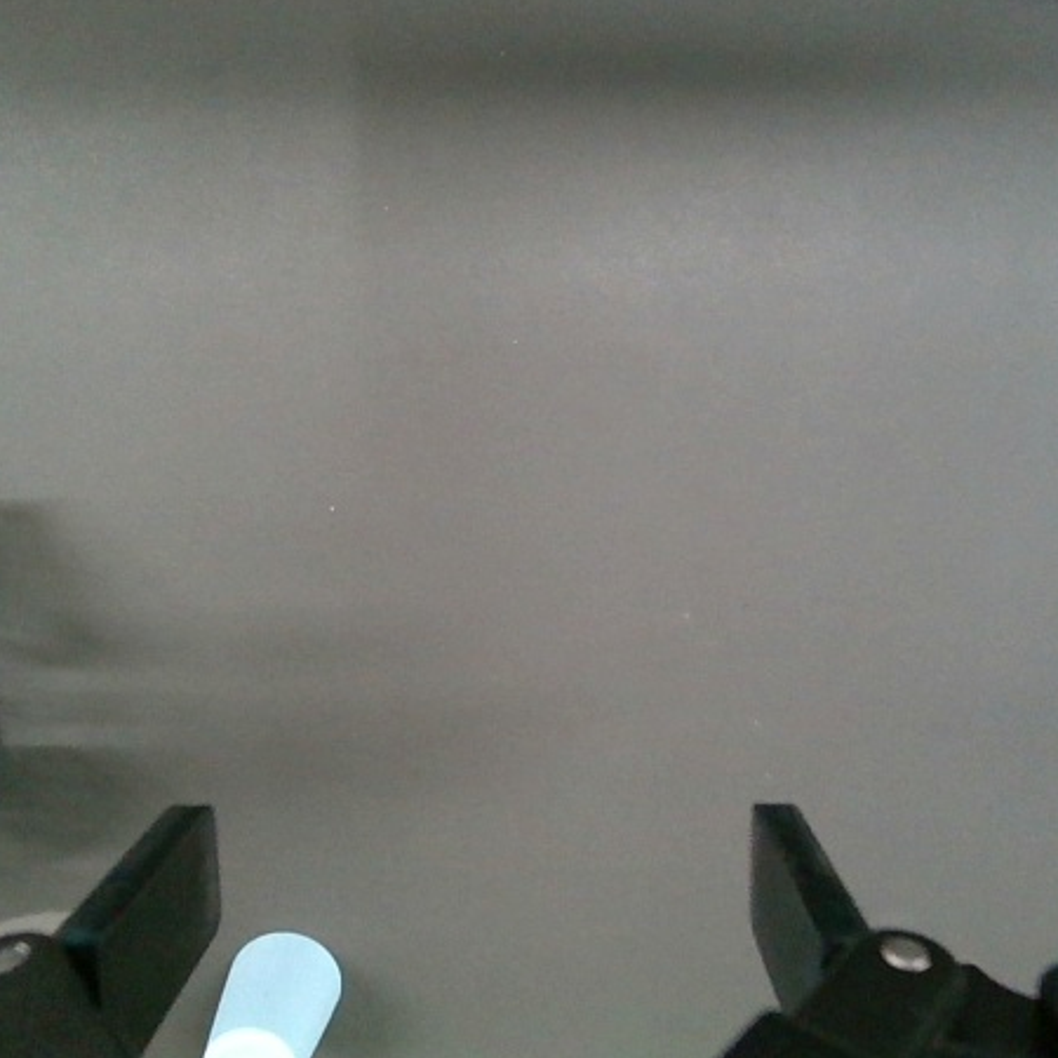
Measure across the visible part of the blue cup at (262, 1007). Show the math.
True span ≈ 7.0 cm
Endpoints: (221, 994), (325, 1029)
Apparent span = √((325 − 221)² + (1029 − 994)²) = 110 px
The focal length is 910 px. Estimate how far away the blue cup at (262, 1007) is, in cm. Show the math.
Depth = focal length × true span ÷ apparent span = 910 × 7.0 ÷ 110 = 57.9 cm
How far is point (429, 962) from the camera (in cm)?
61.7
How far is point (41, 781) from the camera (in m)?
0.594
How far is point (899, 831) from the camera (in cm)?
60.5
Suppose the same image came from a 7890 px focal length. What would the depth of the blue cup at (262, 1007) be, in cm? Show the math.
Depth = focal length × true span ÷ apparent span = 7890 × 7.0 ÷ 110 = 502.1 cm
